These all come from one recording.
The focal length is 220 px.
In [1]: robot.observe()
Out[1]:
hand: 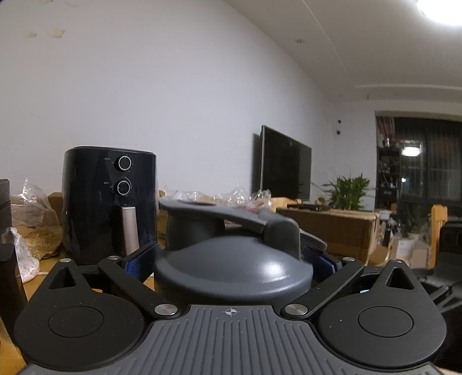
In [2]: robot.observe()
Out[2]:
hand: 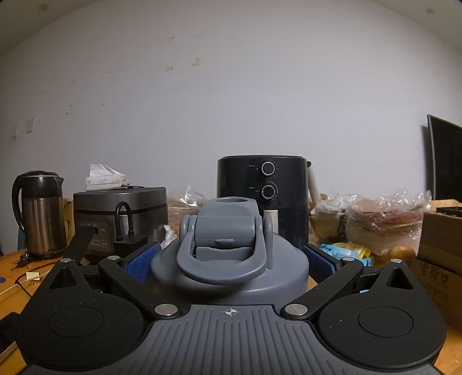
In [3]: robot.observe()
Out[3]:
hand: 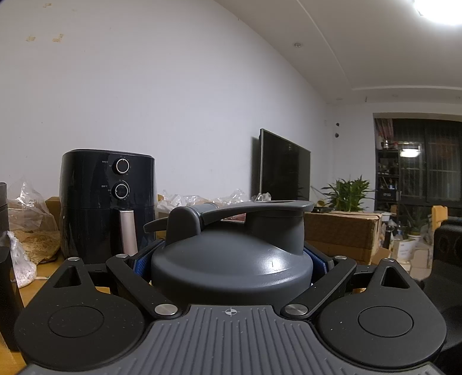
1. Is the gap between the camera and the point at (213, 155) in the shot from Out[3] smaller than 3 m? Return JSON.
{"estimate": true}
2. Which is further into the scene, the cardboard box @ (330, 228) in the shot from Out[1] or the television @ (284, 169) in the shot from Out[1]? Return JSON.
{"estimate": "television"}
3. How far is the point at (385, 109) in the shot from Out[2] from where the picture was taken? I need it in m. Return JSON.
{"estimate_m": 0.96}
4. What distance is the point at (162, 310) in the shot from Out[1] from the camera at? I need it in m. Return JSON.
{"estimate_m": 0.06}
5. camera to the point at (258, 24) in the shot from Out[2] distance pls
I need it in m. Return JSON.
{"estimate_m": 0.96}
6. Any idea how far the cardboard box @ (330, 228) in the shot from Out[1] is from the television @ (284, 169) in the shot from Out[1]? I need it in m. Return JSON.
{"estimate_m": 1.42}
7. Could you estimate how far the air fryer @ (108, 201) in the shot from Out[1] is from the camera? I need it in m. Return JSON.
{"estimate_m": 0.44}
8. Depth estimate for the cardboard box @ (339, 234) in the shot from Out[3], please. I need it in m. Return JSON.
{"estimate_m": 0.40}
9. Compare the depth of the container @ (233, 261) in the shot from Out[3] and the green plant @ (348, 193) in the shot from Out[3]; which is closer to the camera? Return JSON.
{"estimate": "container"}
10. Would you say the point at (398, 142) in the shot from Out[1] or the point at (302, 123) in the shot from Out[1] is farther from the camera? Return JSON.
{"estimate": "point at (398, 142) in the shot from Out[1]"}
